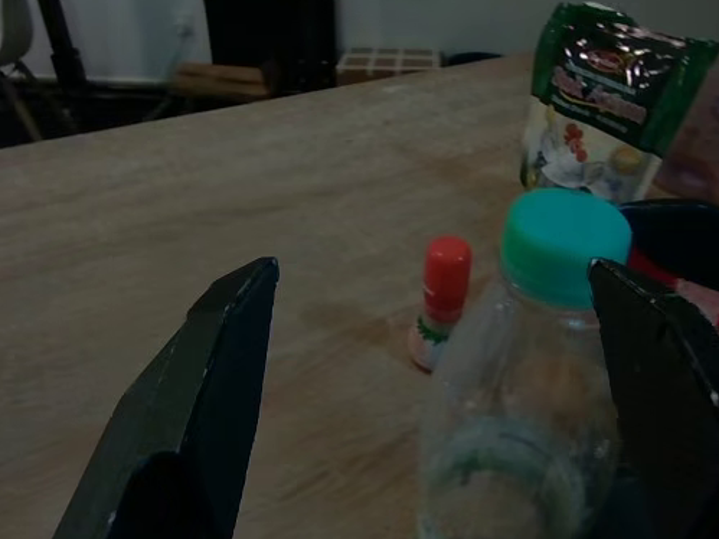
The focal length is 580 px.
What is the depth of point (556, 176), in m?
0.525
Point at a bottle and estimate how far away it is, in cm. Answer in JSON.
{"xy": [448, 261], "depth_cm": 35.3}
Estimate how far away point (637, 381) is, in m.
0.088
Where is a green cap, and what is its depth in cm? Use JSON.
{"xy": [559, 228], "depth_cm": 14.6}
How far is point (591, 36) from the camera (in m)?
0.491
